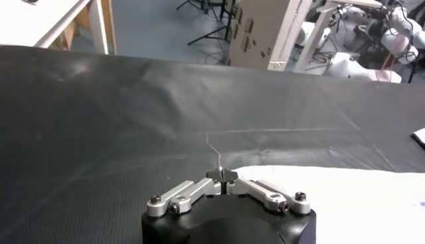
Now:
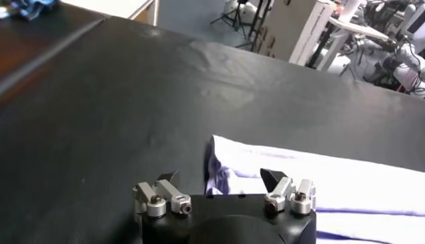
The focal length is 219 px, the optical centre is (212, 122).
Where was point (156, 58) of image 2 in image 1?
[80, 126]
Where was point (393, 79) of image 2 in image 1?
[379, 46]
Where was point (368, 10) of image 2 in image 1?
out of view
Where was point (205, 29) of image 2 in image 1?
[172, 16]
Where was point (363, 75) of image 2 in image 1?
[344, 43]
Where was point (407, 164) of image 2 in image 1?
out of view
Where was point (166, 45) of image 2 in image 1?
[100, 90]
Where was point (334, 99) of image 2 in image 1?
[377, 131]
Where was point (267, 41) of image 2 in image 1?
[244, 24]
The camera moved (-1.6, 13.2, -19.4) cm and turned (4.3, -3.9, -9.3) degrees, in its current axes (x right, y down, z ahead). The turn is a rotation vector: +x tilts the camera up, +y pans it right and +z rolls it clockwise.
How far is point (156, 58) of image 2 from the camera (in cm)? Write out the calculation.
Match in image 1: (80, 126)
Lens distortion: small
With the camera's turn undone = (80, 126) rotated by (-4.3, 3.9, 9.3) degrees = (99, 122)
Disparity in y = 122 - 58 = 64 px
Pixels from centre = 122 - 122 = 0 px
Depth = (focal length * move down - pixels from centre * move ahead) / disparity = (219 * 13.2 - 0 * (-19.4)) / 64 = (2890.8 - 0) / 64 = 2890.8 / 64 = 45.2 cm
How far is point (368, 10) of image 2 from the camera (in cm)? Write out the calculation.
Match in image 1: out of view, so can't triangulate
Depth ~ 255.3 cm
